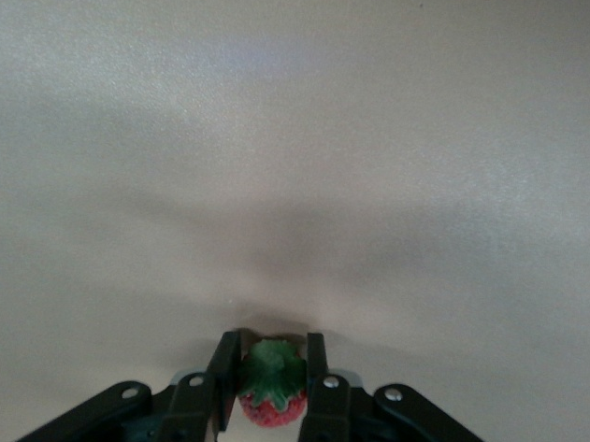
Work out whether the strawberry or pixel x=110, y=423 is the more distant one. strawberry
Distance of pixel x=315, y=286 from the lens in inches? 6
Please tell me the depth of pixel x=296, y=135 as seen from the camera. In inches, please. 6
